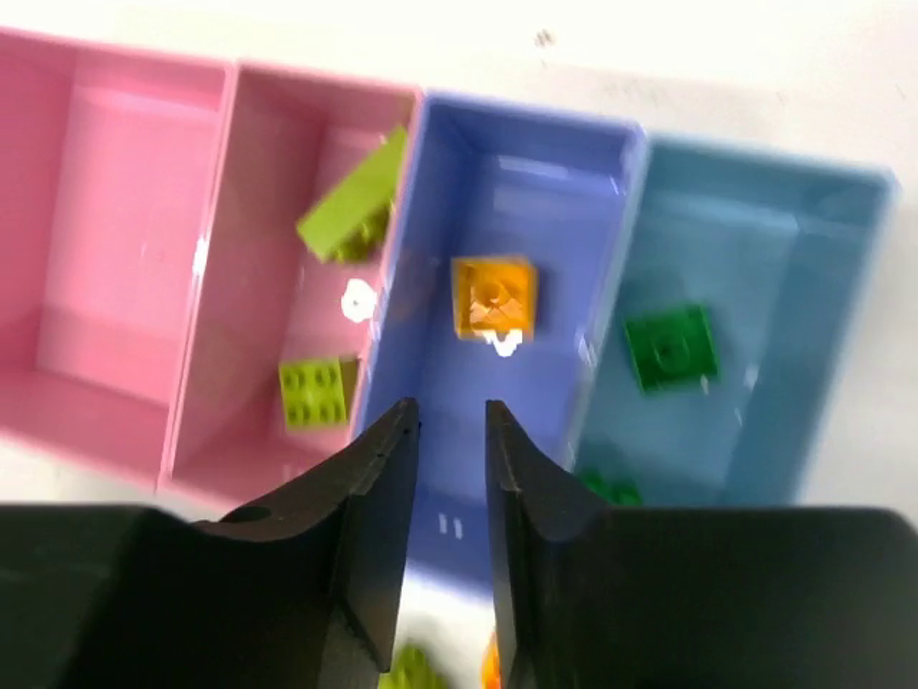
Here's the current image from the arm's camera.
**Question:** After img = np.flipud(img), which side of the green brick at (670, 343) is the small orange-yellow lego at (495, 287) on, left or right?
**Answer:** left

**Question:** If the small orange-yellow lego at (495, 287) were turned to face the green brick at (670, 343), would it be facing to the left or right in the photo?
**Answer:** right

